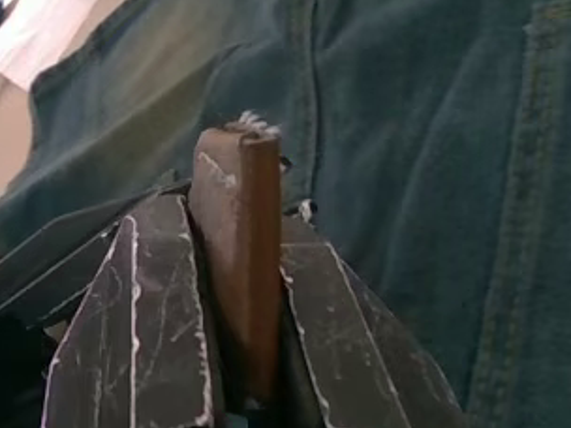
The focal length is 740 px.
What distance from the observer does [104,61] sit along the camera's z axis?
21.08 inches

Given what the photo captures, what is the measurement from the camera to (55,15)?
0.67 metres

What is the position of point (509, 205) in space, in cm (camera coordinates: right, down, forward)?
(6.8, -0.3, 24.2)

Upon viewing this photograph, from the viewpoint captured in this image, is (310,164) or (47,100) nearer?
(310,164)

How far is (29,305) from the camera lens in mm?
130

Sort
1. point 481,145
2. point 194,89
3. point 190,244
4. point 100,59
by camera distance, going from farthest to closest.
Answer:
point 100,59 → point 194,89 → point 481,145 → point 190,244

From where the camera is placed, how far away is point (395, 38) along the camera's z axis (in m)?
0.30

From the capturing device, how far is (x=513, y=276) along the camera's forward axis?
0.23 meters

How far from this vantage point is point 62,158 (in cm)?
48.2

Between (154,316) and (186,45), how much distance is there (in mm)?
399

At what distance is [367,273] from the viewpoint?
270mm

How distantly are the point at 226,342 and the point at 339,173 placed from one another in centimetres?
23.0

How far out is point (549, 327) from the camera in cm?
21.9

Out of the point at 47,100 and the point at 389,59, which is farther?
the point at 47,100

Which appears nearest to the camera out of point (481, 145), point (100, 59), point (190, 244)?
point (190, 244)

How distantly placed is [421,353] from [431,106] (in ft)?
0.71

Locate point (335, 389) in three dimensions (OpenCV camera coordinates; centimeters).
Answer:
(0.4, 1.5, 6.7)

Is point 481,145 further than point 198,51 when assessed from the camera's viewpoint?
No

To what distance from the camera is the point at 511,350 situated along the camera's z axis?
22.2 cm

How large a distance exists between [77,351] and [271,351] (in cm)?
1.8

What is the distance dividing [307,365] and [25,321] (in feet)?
0.26

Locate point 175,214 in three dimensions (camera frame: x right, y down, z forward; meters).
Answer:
(-0.013, 0.000, 0.085)

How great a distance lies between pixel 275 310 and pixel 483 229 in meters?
0.18
